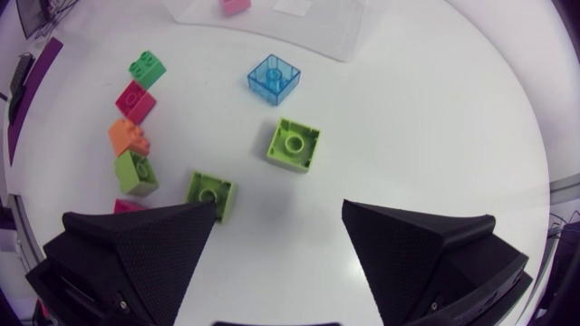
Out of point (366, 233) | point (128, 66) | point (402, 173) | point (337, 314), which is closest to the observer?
point (366, 233)

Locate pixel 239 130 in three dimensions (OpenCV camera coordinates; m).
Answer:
(-0.035, -0.018, 0.170)

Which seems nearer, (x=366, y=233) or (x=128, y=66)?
(x=366, y=233)

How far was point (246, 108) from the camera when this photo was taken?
0.175 m

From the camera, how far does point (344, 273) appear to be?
0.469 ft

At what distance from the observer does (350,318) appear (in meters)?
0.131

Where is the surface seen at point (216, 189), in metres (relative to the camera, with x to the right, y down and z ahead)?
(-0.047, 0.027, 0.142)

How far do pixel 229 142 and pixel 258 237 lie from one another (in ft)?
0.263

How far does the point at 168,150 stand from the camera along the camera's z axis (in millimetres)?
164

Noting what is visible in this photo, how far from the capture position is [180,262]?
0.208 ft

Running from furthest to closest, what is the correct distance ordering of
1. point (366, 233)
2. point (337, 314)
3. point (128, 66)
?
point (128, 66) → point (337, 314) → point (366, 233)

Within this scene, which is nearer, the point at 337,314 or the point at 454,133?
the point at 337,314

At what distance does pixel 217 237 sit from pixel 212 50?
18.3 cm

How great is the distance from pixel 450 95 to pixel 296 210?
239 mm

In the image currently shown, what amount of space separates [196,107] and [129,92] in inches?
3.06

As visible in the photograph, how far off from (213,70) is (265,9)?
10.8 cm

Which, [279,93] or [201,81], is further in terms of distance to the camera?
[201,81]

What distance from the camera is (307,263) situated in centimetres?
14.5

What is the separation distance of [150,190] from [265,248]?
107 mm

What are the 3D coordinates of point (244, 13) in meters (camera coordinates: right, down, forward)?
(-0.046, -0.169, 0.206)

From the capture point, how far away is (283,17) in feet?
0.670

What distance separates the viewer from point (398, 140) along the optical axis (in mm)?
172

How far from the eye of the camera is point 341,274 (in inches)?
5.61
